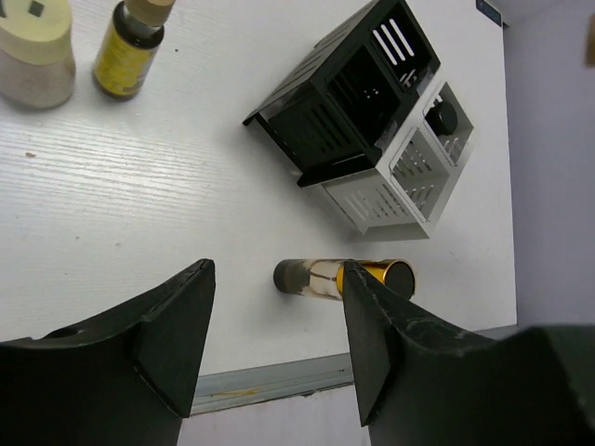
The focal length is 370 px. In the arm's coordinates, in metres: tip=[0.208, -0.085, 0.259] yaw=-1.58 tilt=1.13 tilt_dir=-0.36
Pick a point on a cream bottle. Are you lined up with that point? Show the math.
Cream bottle: at (33, 57)
Going straight down, the gripper lands at: (134, 271)
Error right in the image ≈ -0.093 m
Error up in the image ≈ 0.142 m
Image right, in the arm's axes = (cos(yaw), sin(yaw)) = (cos(-1.58), sin(-1.58)) = (-0.009, -1.000)
Image up, in the arm's axes = (-sin(yaw), cos(yaw)) = (1.000, -0.009)
Move = error right * image right + error up * image up = -0.093 * (-0.009, -1.000) + 0.142 * (1.000, -0.009) = (0.143, 0.092) m
New position = tip + move = (0.208, -0.085) + (0.143, 0.092) = (0.351, 0.007) m
Distance to move = sqrt(0.143^2 + 0.092^2) = 0.170 m
Lined up (within 0.02 m)? 0.170 >= 0.02, so no
